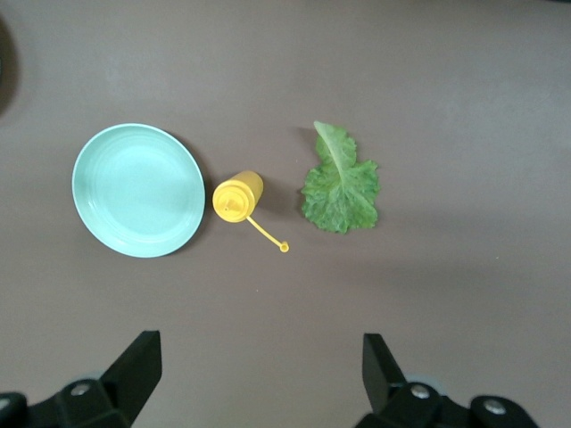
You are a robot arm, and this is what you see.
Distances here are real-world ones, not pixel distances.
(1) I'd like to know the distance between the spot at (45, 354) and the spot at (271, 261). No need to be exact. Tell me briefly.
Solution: The distance is about 44 cm.
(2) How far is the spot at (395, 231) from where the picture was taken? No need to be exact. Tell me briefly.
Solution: Its depth is about 53 cm.
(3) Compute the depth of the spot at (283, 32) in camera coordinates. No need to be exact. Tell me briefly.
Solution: About 47 cm from the camera.
